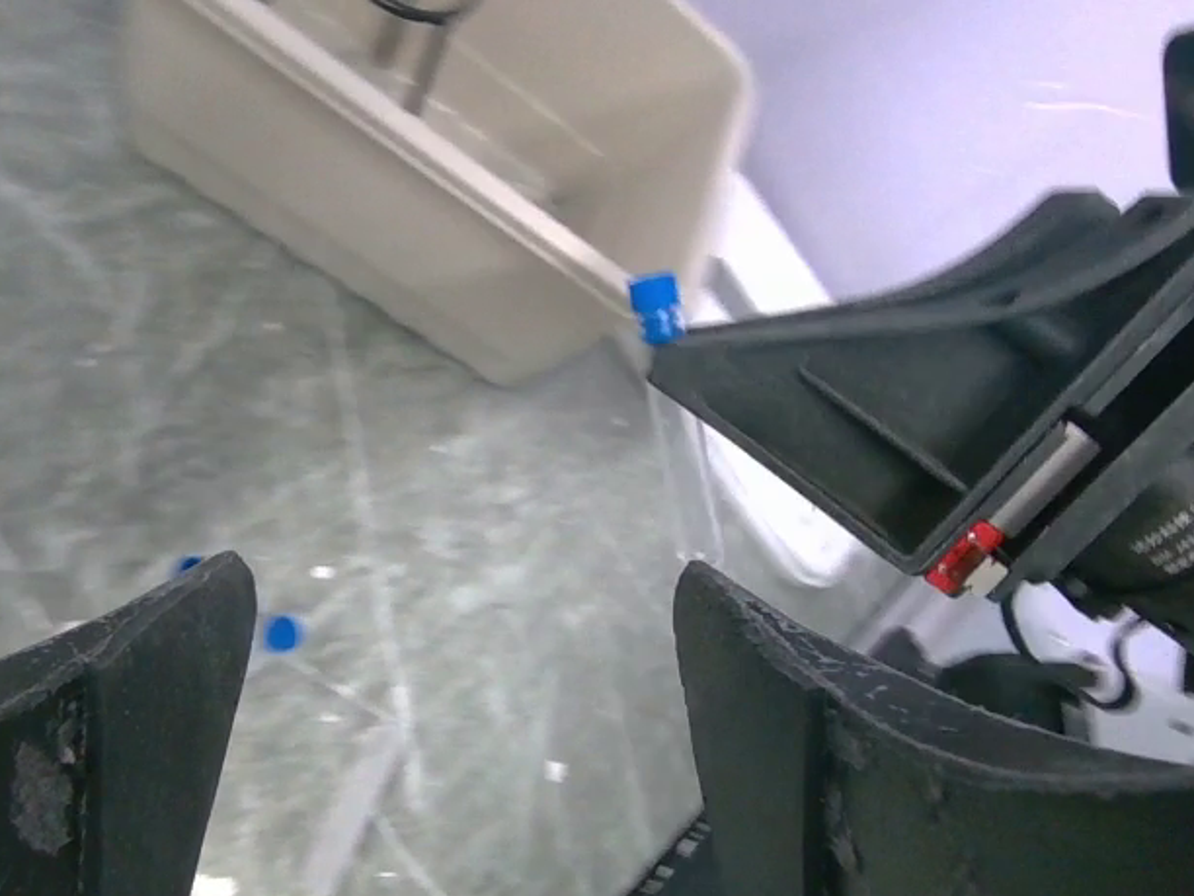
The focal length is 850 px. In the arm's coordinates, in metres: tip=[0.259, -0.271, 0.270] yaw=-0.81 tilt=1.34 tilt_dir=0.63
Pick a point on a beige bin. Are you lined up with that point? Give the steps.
Beige bin: pixel (482, 209)
Spot straight below the gripper: (177, 724)
Error right in the image ~ 0.063 m
Error up in the image ~ 0.195 m
Image right, in the arm's axes = (cos(yaw), sin(yaw)) = (cos(-0.81), sin(-0.81)) = (0.689, -0.724)
Image up, in the arm's axes = (-sin(yaw), cos(yaw)) = (0.724, 0.689)
Move = error right * image right + error up * image up = 0.063 * (0.689, -0.724) + 0.195 * (0.724, 0.689) = (0.185, 0.089) m
Target = tip + move = (0.259, -0.271) + (0.185, 0.089) = (0.444, -0.182) m
Distance to move = sqrt(0.185**2 + 0.089**2) = 0.205 m
Lined up (within 0.02 m)? 0.205 >= 0.02, so no
